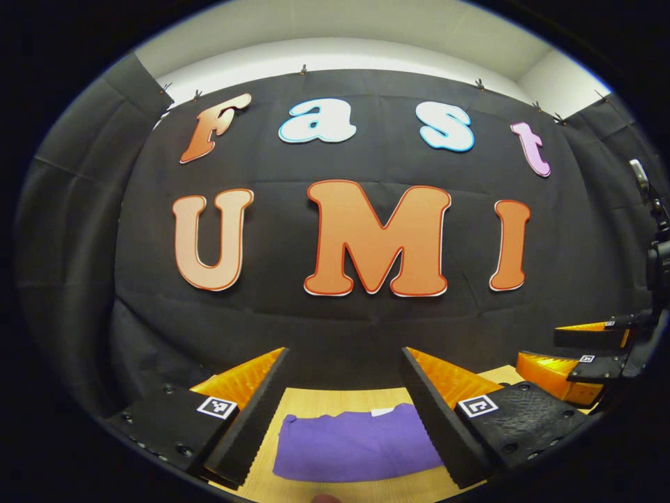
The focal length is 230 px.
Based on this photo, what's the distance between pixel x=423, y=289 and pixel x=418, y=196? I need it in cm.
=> 27.4 cm
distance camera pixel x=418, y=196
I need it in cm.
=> 53.0 cm
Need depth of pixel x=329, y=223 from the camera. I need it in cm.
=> 54.0 cm
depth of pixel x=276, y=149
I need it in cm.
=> 56.4 cm
